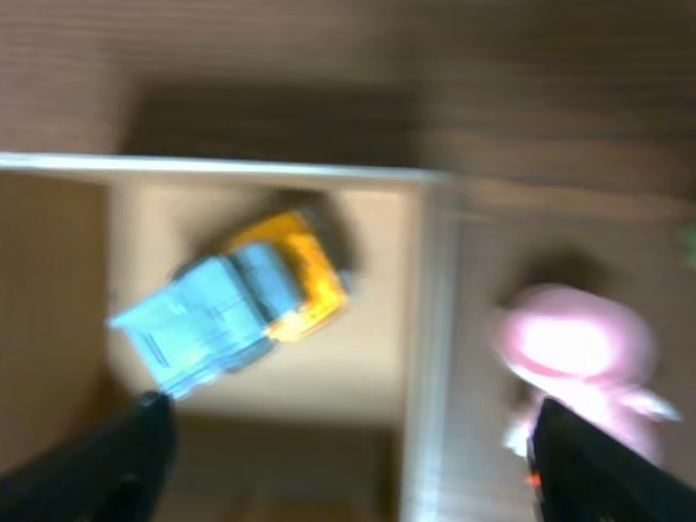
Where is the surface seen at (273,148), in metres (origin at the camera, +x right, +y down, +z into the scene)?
(-0.043, -0.065, 0.274)

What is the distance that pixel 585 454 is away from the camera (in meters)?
0.074

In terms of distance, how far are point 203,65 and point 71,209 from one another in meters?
0.110

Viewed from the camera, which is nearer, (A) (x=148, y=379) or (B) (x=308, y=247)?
(B) (x=308, y=247)

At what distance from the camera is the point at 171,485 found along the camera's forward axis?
289 mm

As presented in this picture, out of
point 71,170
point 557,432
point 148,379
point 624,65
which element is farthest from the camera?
point 148,379

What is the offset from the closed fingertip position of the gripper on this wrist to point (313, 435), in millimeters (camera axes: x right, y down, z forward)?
(-20, 71, 188)

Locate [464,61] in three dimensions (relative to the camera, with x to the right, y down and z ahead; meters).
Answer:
(0.066, -0.113, 0.264)

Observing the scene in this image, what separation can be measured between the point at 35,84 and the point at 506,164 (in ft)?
0.929

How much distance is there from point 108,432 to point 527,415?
0.248 metres

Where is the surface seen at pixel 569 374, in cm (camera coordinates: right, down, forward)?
(10.8, 5.5, 22.9)

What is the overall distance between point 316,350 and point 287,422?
0.158 ft

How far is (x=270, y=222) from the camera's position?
23.1 cm

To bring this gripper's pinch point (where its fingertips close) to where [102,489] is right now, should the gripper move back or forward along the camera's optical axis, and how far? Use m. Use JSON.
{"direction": "back", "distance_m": 0.023}

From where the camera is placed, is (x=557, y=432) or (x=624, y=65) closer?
(x=557, y=432)

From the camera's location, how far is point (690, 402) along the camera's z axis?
0.887ft

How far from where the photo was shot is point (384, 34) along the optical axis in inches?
10.46

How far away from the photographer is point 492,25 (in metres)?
0.262

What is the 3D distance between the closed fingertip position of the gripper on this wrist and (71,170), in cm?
16.8

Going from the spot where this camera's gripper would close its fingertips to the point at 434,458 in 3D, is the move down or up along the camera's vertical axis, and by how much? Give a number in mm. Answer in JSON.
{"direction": "down", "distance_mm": 84}

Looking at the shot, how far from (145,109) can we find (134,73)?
0.073ft

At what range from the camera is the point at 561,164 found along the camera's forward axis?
26.5 cm

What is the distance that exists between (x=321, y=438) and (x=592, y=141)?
9.17 inches

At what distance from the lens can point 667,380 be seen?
10.64 inches

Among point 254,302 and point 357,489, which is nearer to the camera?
point 254,302

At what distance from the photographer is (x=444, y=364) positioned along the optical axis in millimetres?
277

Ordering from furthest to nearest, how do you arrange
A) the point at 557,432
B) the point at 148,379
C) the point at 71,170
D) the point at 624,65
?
the point at 148,379 > the point at 624,65 > the point at 71,170 > the point at 557,432
